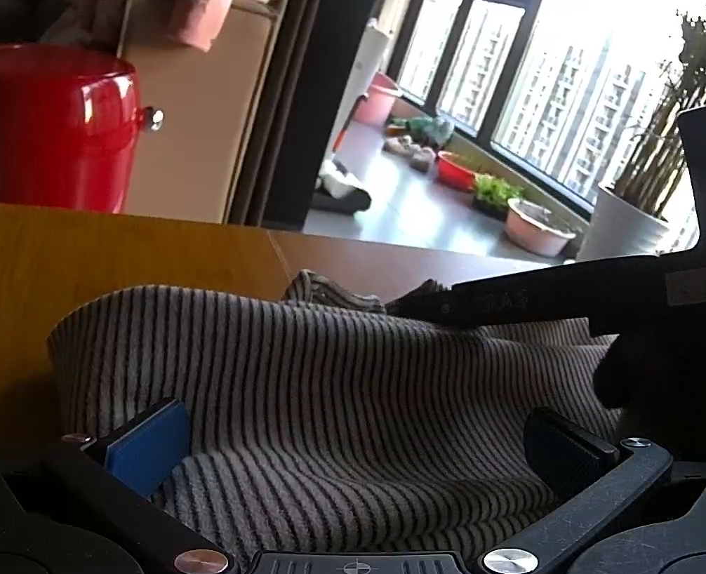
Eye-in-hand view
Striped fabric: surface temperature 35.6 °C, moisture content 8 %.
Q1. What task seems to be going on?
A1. Striped fabric on a table seems to be being handled, perhaps to fold it.

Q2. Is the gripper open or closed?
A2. The gripper is open.

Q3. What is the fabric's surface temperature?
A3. 35.6 °C

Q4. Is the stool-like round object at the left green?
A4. No, it is red.

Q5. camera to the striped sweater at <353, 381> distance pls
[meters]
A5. 0.171

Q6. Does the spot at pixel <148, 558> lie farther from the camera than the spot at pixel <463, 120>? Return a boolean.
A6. false

